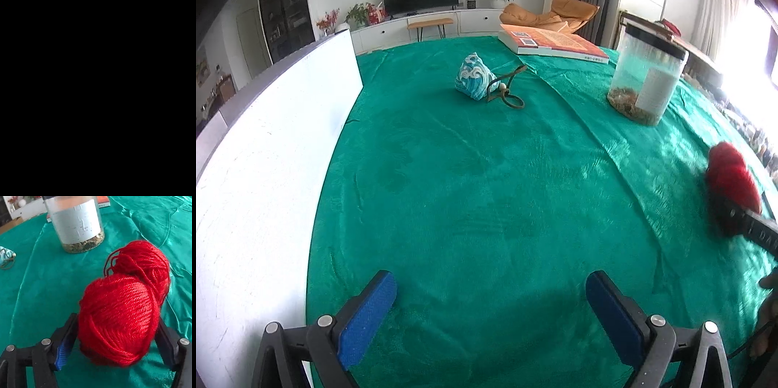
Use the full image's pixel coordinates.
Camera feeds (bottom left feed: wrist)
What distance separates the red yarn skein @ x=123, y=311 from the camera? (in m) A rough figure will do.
The depth is 0.08 metres.

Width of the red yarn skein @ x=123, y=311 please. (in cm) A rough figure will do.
6 centimetres wide.

